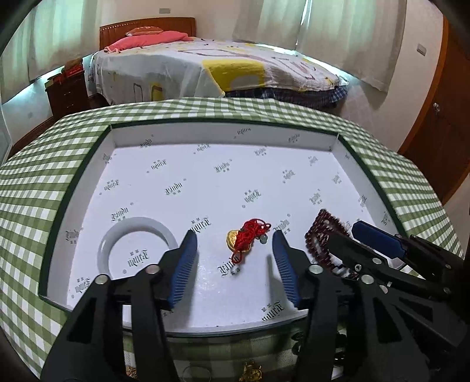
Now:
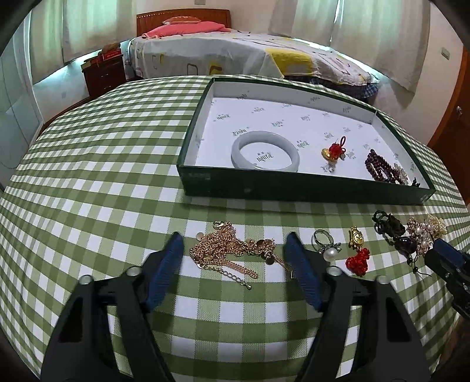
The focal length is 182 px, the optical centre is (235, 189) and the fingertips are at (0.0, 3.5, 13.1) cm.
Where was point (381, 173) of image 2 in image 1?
[328, 256]
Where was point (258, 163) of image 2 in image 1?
[128, 270]
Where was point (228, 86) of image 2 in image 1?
[128, 133]
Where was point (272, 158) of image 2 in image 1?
[146, 261]
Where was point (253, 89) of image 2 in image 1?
[158, 132]
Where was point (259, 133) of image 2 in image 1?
[135, 220]
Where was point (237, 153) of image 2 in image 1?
[103, 258]
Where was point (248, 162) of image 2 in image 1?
[112, 274]
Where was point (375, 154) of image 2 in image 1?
[325, 218]
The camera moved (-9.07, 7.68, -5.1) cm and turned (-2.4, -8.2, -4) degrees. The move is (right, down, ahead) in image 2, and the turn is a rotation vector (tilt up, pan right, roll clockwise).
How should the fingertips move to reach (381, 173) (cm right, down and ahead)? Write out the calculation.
Match in image 1: (328, 256)
Lens distortion: too large to triangulate
Estimated depth ≈ 17.3 cm
Right of the camera ≈ 18.4 cm
Down from the camera ≈ -2.0 cm
From the fingertips = (right, down, depth) - fingertips = (18.4, -2.0, 17.3) - (0.0, 3.5, 13.1) = (18.4, -5.5, 4.2) cm
Would closing now pinch that exact spot? no
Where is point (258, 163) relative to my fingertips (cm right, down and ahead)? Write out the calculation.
Match in image 1: (128, 270)
Lens distortion: too large to triangulate
Estimated depth ≈ 17.5 cm
Right of the camera = (x - centre x) · depth / focal length = (258 - 235) · 17.5 / 182 = 2.2 cm
Down from the camera = (y - centre y) · depth / focal length = (163 - 189) · 17.5 / 182 = -2.5 cm
From the fingertips = (right, down, depth) - fingertips = (2.2, -2.5, 17.5) - (0.0, 3.5, 13.1) = (2.2, -6.0, 4.4) cm
Would closing now pinch that exact spot? no
